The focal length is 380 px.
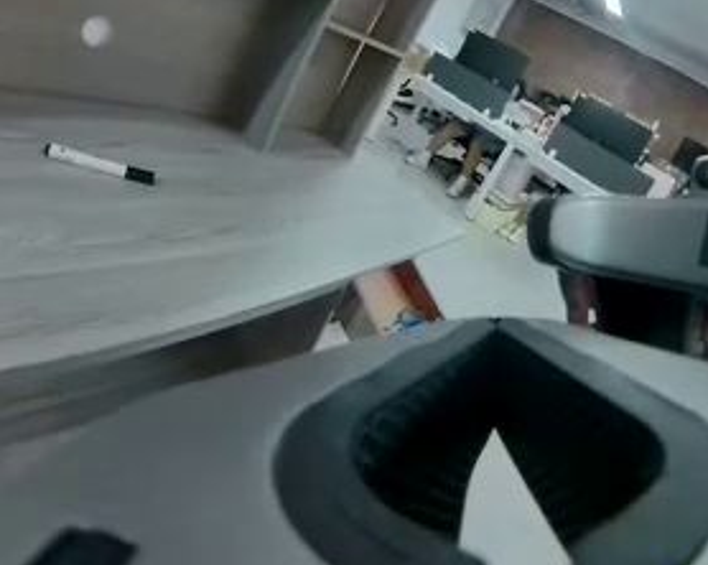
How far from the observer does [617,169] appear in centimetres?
184.8

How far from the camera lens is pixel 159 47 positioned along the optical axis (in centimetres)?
52.5

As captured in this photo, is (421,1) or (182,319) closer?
(182,319)

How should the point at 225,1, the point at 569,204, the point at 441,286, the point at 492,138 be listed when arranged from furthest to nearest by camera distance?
the point at 492,138
the point at 441,286
the point at 225,1
the point at 569,204

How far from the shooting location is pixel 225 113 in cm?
68.8

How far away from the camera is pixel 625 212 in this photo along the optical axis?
0.10 meters

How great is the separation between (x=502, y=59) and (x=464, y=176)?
37.00 inches

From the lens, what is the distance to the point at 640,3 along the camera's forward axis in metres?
2.35

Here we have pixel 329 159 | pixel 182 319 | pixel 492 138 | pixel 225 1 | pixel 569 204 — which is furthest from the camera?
pixel 492 138

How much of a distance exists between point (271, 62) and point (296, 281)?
0.40 meters

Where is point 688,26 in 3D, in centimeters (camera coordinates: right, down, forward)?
(315.2, -229.2, 216.1)

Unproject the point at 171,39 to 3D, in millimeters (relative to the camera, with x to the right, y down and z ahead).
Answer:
(-308, -341, 527)

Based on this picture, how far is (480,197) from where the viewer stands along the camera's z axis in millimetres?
2506

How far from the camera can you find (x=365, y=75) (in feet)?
2.46

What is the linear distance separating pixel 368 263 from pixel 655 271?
0.47 metres

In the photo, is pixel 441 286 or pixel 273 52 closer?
pixel 273 52

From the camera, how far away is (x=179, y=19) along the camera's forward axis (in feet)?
1.66

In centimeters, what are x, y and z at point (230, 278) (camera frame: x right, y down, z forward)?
(-12.8, -0.1, 42.8)

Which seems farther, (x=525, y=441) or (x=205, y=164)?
(x=205, y=164)

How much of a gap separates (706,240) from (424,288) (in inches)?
25.48

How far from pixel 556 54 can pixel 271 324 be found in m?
4.43

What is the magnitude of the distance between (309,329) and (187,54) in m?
0.49

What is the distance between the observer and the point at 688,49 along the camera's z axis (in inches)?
96.19
